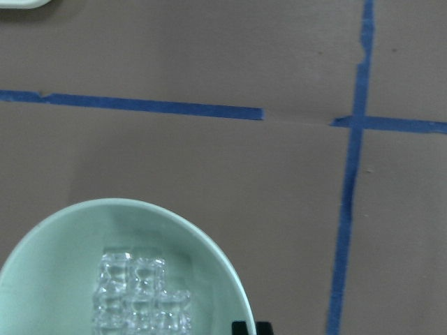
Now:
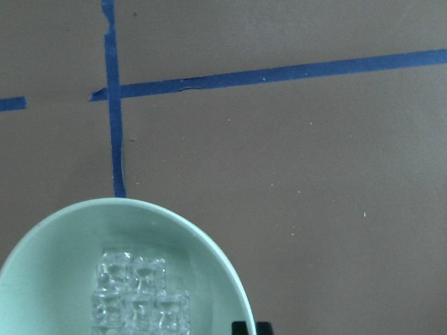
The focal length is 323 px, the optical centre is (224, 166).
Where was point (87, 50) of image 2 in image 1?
[337, 76]
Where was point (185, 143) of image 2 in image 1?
[424, 185]
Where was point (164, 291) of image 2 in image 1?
moved
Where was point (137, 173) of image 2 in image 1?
[367, 205]
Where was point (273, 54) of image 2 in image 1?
out of view
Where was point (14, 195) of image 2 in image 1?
[234, 201]
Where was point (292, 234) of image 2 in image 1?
out of view
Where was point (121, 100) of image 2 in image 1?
[364, 130]
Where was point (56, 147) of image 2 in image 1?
[287, 163]
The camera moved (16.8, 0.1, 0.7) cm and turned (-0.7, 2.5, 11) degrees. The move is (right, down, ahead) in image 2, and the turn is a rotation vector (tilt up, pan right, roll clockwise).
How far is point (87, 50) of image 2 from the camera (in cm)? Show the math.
Match in image 1: (337, 76)
Lens distortion: small
With the camera's turn undone = (337, 76) rotated by (0.7, -2.5, -11) degrees = (303, 55)
Disparity in x = 303 - 87 = 216 px
Pixels from centre = 303 - 224 = 79 px
Depth = (focal length · move right - pixels from centre · move ahead) / disparity = (323 · 16.8 - 79 · 0.7) / 216 = (5426.4 - 55.3) / 216 = 5371.1 / 216 = 24.9 cm
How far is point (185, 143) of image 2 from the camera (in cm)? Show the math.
Match in image 1: (424, 185)
Lens distortion: small
With the camera's turn undone = (424, 185) rotated by (0.7, -2.5, -11) degrees = (405, 144)
Disparity in x = 405 - 185 = 220 px
Pixels from centre = 405 - 224 = 181 px
Depth = (focal length · move right - pixels from centre · move ahead) / disparity = (323 · 16.8 - 181 · 0.7) / 220 = (5426.4 - 126.7) / 220 = 5299.7 / 220 = 24.1 cm
